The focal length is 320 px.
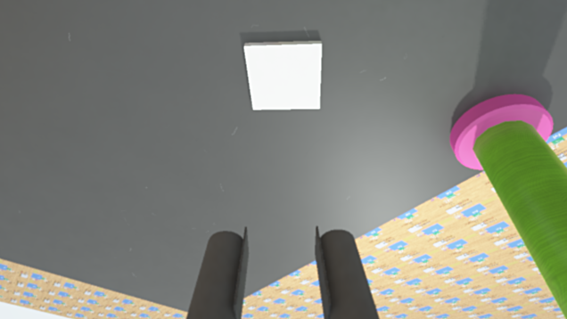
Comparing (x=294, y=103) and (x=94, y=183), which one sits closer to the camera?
(x=294, y=103)

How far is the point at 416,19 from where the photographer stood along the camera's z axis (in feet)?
0.86

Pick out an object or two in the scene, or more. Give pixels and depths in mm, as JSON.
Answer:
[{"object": "tile", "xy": [284, 74], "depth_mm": 298}]

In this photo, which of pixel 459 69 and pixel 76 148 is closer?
pixel 459 69

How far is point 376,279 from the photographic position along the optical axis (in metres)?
2.60

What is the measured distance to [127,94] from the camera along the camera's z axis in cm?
33.0

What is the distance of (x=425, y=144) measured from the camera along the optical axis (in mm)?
360

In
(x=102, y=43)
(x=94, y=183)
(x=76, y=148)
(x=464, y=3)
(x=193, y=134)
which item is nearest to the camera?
(x=464, y=3)

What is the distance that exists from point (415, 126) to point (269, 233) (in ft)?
0.92

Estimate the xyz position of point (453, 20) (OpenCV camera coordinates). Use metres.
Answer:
(0.141, -0.115, 0.263)

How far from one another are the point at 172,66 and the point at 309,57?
0.13m

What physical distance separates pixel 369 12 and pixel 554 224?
8.40 inches

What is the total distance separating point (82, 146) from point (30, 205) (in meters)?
0.19

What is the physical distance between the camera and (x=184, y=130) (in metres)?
0.36

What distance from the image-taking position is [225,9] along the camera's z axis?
26.5 cm

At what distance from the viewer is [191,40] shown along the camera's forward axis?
0.936ft

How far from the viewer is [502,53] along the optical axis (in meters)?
0.28

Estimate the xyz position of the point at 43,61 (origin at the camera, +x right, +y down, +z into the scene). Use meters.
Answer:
(-0.234, -0.095, 0.308)
